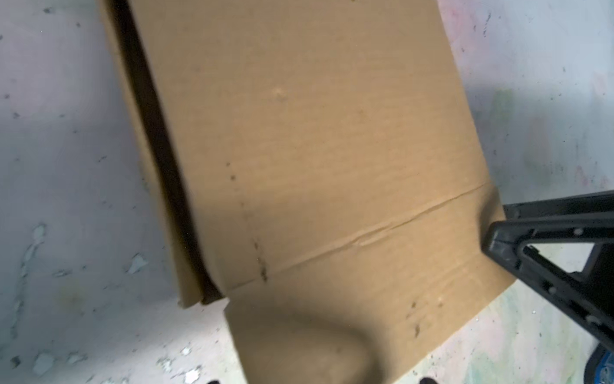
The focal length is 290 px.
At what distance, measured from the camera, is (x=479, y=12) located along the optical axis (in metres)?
0.28

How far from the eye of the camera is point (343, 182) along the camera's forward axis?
4.27 inches

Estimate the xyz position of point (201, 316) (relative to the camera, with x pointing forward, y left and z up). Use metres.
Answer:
(0.144, 0.053, -0.059)

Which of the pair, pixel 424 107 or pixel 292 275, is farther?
pixel 424 107

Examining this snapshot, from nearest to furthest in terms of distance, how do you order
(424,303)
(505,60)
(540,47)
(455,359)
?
(424,303) < (455,359) < (505,60) < (540,47)

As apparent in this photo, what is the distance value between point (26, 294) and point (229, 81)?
0.12 meters

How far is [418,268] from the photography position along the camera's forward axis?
11.5 centimetres

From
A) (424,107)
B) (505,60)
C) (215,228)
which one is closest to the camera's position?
(215,228)

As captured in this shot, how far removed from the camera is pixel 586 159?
34.6 cm

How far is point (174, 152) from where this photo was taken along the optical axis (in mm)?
88

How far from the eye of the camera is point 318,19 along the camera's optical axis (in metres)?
0.12

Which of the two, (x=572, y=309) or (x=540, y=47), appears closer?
(x=572, y=309)

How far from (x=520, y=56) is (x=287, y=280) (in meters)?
0.34

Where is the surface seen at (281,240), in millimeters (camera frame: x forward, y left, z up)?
(94, 8, -15)

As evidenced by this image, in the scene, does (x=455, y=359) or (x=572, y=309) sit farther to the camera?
(x=455, y=359)

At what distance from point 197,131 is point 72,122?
84 millimetres

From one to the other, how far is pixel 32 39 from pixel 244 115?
0.358 feet

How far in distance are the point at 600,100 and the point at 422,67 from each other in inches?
15.95

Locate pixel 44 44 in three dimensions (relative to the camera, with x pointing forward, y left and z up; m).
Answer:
(0.138, 0.112, 0.058)

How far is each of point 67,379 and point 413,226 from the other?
6.17 inches

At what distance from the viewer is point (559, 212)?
0.14 m

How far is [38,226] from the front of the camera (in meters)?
0.12

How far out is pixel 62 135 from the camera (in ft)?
0.44
